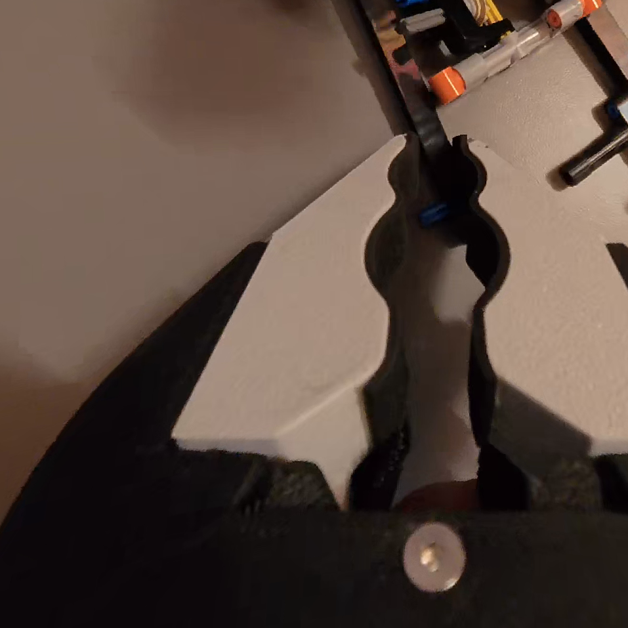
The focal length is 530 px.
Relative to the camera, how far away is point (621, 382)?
66 mm

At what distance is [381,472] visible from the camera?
0.158m

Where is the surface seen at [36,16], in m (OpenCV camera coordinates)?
(-0.074, -0.084, 0.152)

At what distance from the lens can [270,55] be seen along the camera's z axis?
0.482ft

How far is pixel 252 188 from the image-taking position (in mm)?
152

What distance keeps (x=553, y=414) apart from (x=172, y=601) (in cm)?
4.3

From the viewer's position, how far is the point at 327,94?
14.7 centimetres

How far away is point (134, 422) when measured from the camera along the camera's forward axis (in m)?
0.076

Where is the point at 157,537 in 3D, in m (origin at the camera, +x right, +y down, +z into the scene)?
(-0.014, 0.021, 0.066)

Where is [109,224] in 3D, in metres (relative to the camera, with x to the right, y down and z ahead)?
(-0.052, -0.027, 0.157)

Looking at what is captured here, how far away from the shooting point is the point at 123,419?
7.7 centimetres

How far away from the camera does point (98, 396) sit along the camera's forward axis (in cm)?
8.1

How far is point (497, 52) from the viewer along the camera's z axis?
0.128 metres
